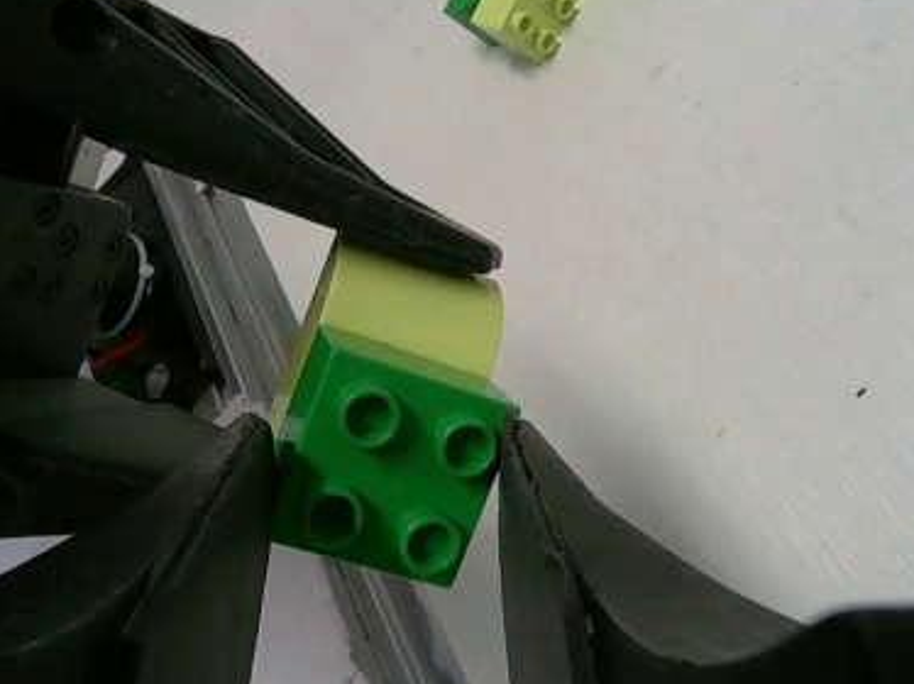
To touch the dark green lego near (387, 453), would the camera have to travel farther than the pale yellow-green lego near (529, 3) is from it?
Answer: no
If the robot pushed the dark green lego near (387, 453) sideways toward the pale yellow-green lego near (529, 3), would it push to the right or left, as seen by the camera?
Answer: right
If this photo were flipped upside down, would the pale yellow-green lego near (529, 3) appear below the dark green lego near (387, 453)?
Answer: yes
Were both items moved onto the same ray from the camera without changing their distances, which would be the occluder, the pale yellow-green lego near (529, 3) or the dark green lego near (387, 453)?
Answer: the dark green lego
